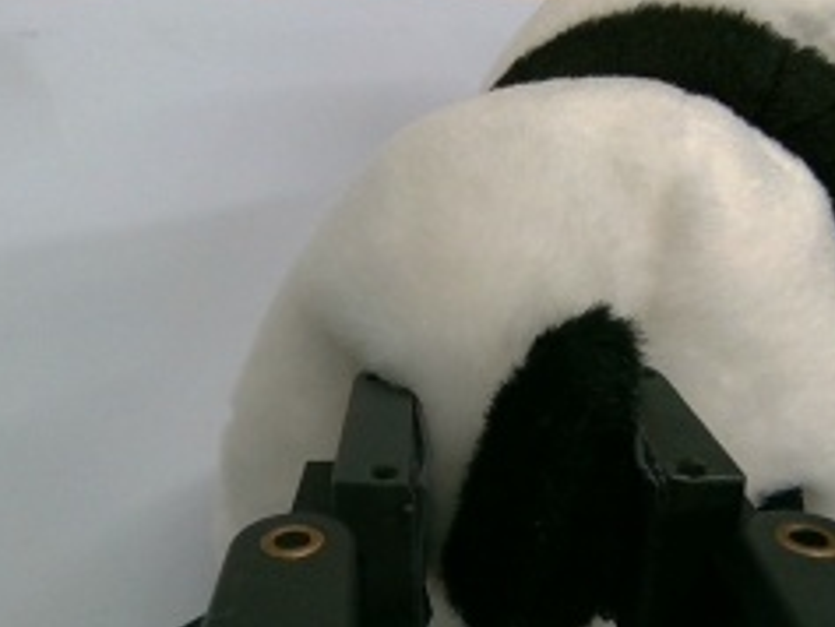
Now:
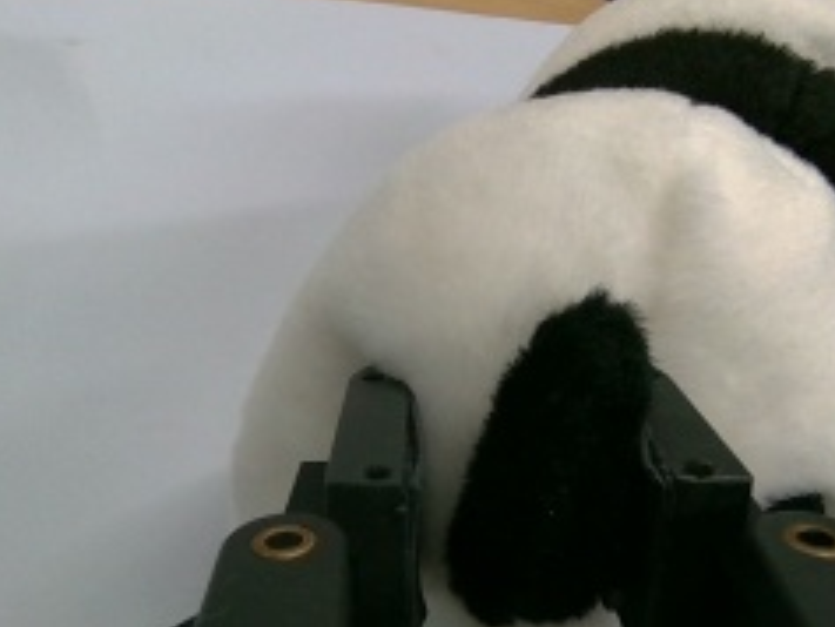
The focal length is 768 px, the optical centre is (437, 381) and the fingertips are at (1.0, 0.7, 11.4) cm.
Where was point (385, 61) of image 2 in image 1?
[351, 43]
